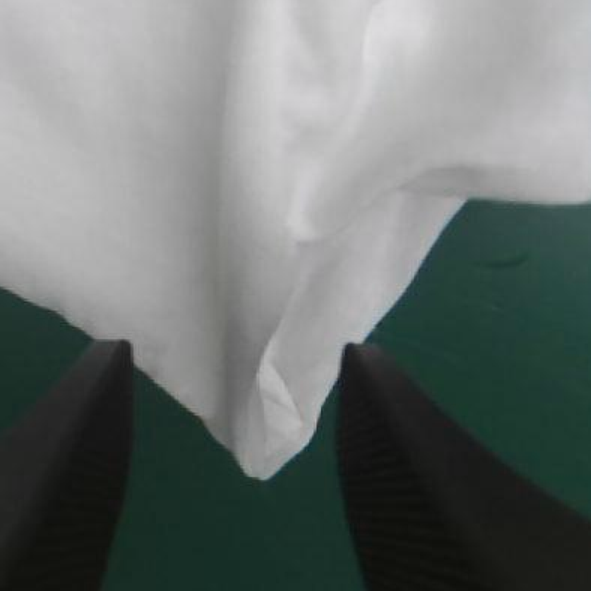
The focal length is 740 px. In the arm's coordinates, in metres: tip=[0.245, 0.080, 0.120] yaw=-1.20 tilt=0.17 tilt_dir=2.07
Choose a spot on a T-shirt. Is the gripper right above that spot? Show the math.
T-shirt: pixel (50, 101)
Spot straight below the gripper: (249, 338)
Gap right in the picture ≈ -0.044 m
Gap up in the picture ≈ 0.038 m
Picture right, in the arm's axes = (cos(yaw), sin(yaw)) = (cos(-1.20), sin(-1.20)) = (0.362, -0.932)
Picture up, in the arm's axes = (-sin(yaw), cos(yaw)) = (0.932, 0.362)
Move = gap right × picture right + gap up × picture up = -0.044 × (0.362, -0.932) + 0.038 × (0.932, 0.362) = (0.019, 0.055) m
Goal = tip + move = (0.245, 0.080) + (0.019, 0.055) = (0.264, 0.135) m
Distance to move = √(0.019² + 0.055²) = 0.058 m
Lined up (within 0.02 m)? 0.058 ≥ 0.02, so no
